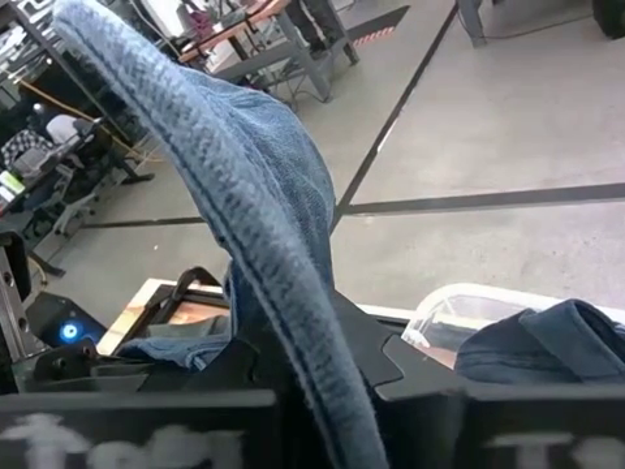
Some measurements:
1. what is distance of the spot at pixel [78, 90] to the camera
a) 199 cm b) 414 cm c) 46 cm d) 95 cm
b
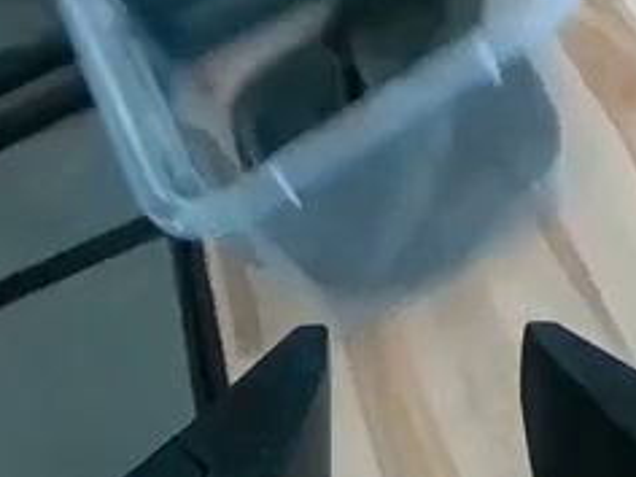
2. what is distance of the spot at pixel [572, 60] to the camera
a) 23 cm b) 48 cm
b
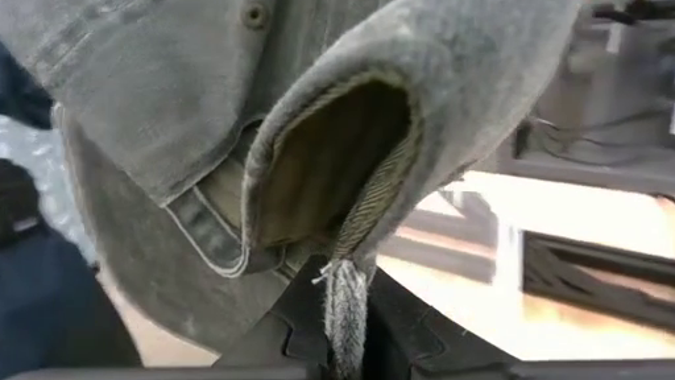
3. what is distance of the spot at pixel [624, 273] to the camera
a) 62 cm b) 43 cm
b
